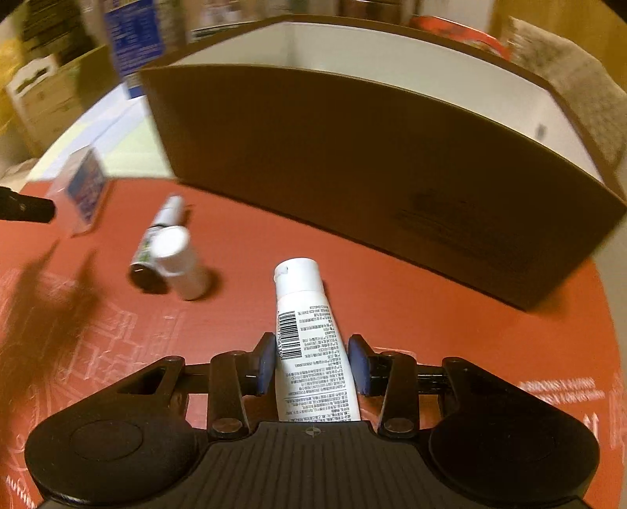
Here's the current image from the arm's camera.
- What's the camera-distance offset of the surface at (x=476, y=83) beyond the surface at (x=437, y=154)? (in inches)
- Roughly 4.9 inches.
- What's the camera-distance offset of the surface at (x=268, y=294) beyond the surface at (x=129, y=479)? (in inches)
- Roughly 6.1 inches.
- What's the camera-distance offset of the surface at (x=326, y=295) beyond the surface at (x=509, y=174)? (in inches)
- Roughly 3.1 inches.
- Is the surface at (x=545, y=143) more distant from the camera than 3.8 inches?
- Yes.
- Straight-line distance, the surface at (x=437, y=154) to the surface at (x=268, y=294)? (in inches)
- Roughly 5.2 inches.
